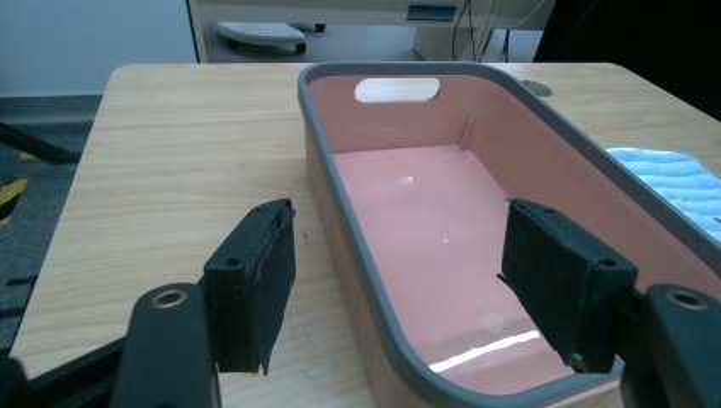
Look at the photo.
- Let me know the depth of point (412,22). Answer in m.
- approx. 1.465 m
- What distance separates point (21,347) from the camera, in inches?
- approx. 7.9 in
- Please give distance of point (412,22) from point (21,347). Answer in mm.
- approx. 1547 mm
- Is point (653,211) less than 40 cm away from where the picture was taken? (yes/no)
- yes
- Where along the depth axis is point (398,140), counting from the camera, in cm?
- approx. 36.5 cm
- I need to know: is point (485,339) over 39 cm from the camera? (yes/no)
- no
